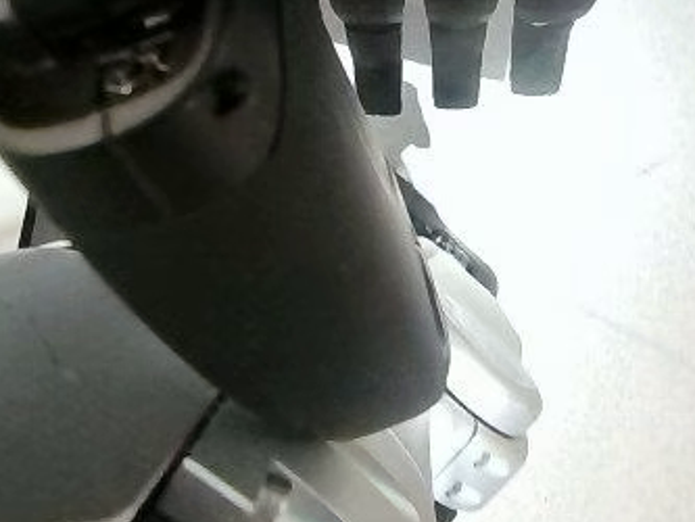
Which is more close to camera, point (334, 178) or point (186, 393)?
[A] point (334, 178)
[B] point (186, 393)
A
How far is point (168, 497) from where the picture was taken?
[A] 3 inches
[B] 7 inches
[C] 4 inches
C
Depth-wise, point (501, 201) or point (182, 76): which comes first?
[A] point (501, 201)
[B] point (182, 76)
B
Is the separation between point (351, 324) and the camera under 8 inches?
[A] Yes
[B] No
A
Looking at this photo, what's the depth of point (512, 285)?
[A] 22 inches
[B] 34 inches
A
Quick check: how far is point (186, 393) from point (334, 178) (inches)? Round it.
2 inches.
